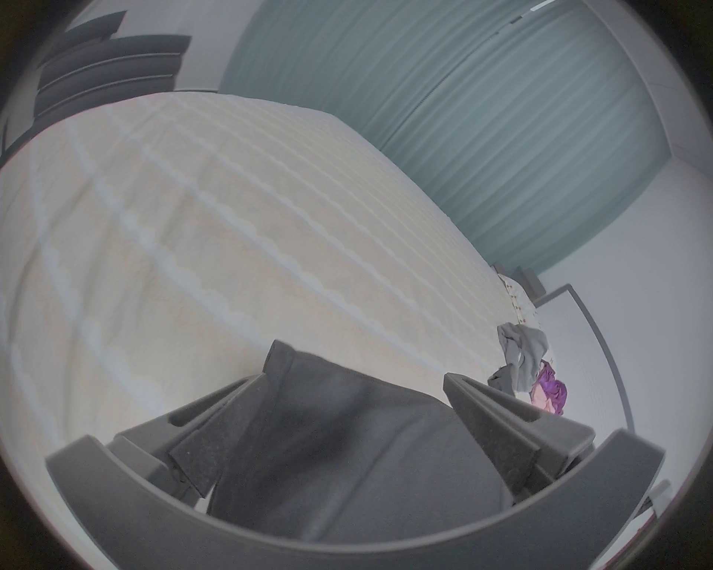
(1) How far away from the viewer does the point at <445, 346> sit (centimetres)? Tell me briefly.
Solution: Estimated at 28.1cm.
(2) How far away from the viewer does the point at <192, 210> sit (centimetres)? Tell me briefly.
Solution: Estimated at 14.4cm.
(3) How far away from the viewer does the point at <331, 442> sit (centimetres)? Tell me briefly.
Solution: Estimated at 11.5cm.
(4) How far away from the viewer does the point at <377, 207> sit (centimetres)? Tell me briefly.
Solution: Estimated at 39.9cm.
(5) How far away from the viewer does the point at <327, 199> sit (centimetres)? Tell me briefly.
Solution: Estimated at 29.3cm.
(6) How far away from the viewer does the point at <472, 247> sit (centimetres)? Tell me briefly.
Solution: Estimated at 102.9cm.
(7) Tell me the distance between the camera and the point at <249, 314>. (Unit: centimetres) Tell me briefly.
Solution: I'd say 13.8cm.
